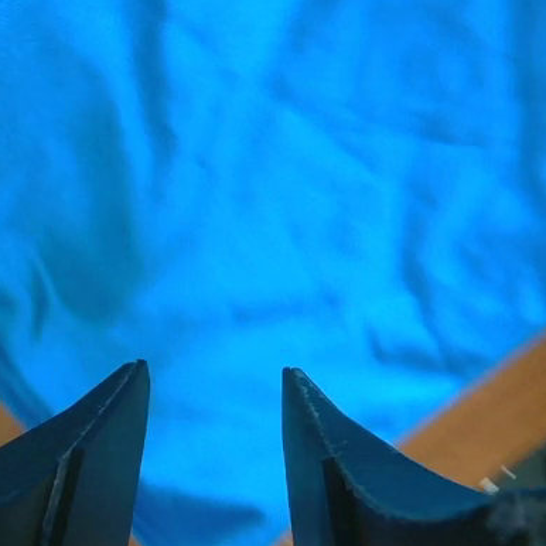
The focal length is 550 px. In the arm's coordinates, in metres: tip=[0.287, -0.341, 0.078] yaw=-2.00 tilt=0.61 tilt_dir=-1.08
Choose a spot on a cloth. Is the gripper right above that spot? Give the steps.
Cloth: at (352, 161)
Going straight down, the gripper lands at: (155, 300)
Gap right in the image ≈ 0.079 m
Gap up in the image ≈ 0.045 m
Image right, in the arm's axes = (cos(yaw), sin(yaw)) = (cos(-2.00), sin(-2.00)) = (-0.416, -0.909)
Image up, in the arm's axes = (-sin(yaw), cos(yaw)) = (0.909, -0.416)
Move = gap right × image right + gap up × image up = 0.079 × (-0.416, -0.909) + 0.045 × (0.909, -0.416) = (0.008, -0.091) m
New position = tip + move = (0.287, -0.341) + (0.008, -0.091) = (0.295, -0.432) m
Length of the move = √(0.008² + (-0.091)²) = 0.091 m
Lined up (within 0.02 m)? 0.091 ≥ 0.02, so no
